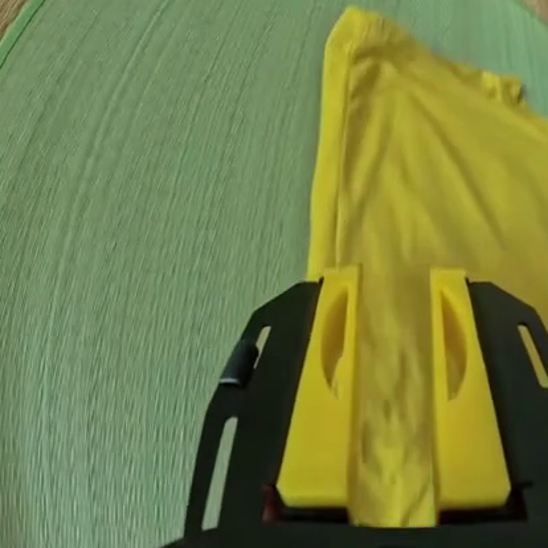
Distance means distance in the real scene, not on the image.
The segment joining the point at 395,512 and the point at 383,336 has a length of one hundred three millimetres.
The segment joining the point at 412,352 and the point at 180,196 has a length of one hundred fifty-four millimetres.
The segment joining the point at 326,159 and the point at 93,461 has a length of one hundred ninety-seven millimetres.
Judging by eye, the point at 383,336 is two hundred two millimetres from the camera.
Along the camera's viewing axis, the point at 93,461 is one hundred fifty-eight millimetres out.
Judging by eye, the point at 180,196 is one hundred eighty-seven millimetres from the camera.
